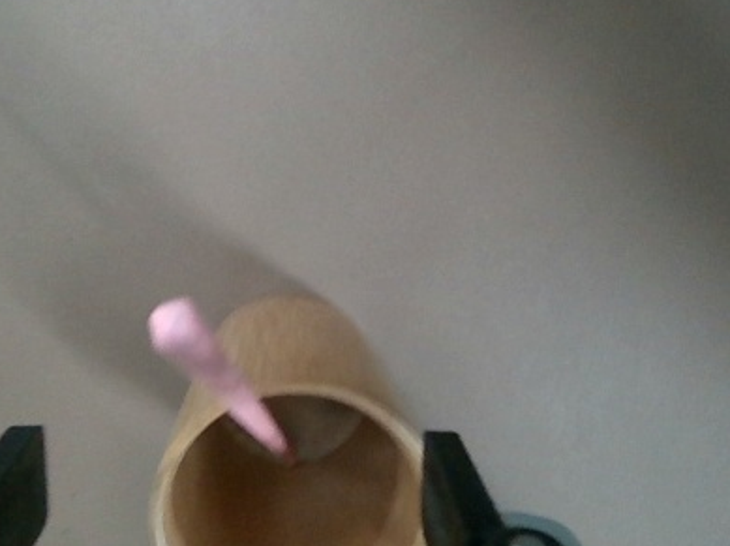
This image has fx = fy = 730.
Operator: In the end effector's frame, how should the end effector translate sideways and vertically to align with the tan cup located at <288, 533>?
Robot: right: 1.2 centimeters, down: 7.5 centimeters
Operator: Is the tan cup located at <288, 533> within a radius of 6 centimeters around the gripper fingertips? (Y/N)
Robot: N
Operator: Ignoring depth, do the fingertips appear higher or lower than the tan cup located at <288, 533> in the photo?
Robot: higher
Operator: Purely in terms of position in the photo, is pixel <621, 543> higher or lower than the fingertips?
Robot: lower
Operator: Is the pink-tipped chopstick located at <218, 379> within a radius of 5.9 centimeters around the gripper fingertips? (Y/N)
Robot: Y
